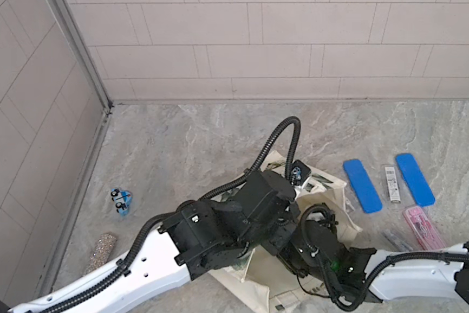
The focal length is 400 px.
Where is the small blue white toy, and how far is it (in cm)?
(123, 199), 97.0 cm
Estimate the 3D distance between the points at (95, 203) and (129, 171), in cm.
11.3
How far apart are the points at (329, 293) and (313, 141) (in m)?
0.521
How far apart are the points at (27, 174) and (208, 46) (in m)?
0.539
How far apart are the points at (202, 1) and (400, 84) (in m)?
0.627
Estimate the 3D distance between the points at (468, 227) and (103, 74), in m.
1.061
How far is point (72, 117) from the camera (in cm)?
108.2
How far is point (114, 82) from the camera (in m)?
1.191
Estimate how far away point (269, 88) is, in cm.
121.4
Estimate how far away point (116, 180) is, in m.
1.025
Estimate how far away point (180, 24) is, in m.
1.053
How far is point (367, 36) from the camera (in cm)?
108.8
